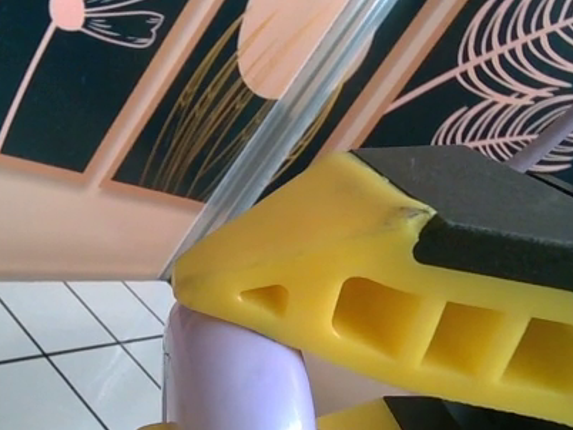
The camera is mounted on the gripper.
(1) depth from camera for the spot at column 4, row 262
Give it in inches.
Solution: 21.3 inches
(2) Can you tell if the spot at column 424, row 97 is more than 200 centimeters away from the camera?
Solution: No
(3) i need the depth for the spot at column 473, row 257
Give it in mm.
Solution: 74 millimeters
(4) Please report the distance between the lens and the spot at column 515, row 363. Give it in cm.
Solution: 8.1 centimeters
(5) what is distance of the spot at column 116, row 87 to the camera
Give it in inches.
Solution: 20.8 inches
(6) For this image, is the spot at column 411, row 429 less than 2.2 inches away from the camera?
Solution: No
